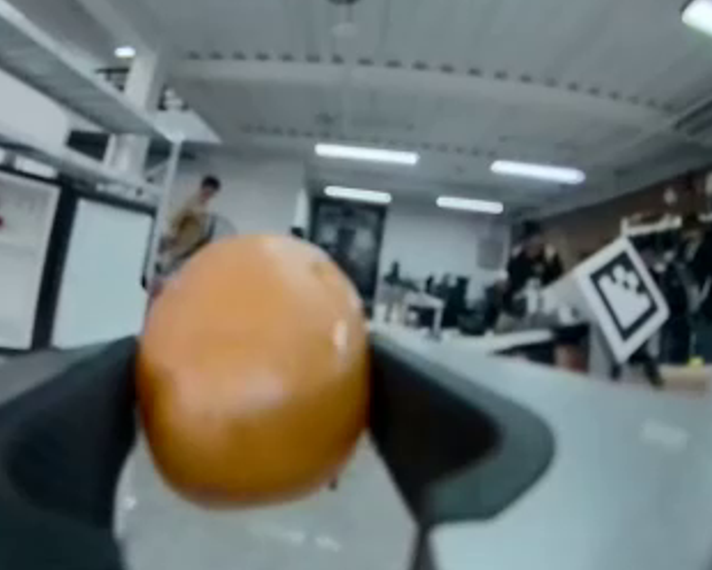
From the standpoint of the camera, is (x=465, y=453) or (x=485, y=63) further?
(x=485, y=63)

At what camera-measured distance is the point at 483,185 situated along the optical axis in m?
5.69

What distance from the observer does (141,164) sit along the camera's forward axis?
2.26 m

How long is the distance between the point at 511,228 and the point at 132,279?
6116 mm

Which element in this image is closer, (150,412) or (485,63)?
(150,412)

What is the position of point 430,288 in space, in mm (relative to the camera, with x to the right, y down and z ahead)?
(1190, 73, 5876)

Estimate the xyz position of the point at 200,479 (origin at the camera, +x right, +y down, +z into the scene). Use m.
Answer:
(-0.034, 0.051, 0.081)

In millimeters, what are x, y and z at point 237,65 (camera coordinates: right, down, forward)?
(-979, -1920, 2512)

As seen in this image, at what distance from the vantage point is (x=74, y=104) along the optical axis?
1.46m

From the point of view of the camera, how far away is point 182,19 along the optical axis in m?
1.92

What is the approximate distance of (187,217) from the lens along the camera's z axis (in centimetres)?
315.5

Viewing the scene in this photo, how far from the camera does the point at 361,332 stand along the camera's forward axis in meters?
0.10

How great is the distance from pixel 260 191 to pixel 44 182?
4.57 m

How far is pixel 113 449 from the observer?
0.07 m

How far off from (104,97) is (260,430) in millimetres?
2046

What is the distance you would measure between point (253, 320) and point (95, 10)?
279.3 centimetres

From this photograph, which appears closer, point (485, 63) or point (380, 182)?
point (485, 63)

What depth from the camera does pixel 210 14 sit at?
6.215 ft

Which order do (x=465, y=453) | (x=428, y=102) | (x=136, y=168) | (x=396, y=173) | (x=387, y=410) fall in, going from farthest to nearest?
(x=396, y=173)
(x=428, y=102)
(x=136, y=168)
(x=387, y=410)
(x=465, y=453)

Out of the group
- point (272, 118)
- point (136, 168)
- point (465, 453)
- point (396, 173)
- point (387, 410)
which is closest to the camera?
point (465, 453)

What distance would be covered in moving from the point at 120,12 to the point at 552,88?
11.937ft

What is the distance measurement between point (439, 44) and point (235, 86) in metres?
2.15

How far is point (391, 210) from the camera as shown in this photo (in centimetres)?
569.9
